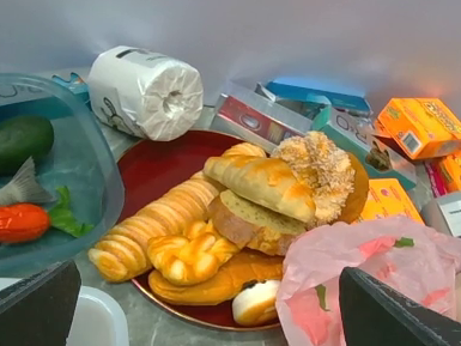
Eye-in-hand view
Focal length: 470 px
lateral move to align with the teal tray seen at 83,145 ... Left 16.2cm
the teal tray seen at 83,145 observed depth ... 54.3cm
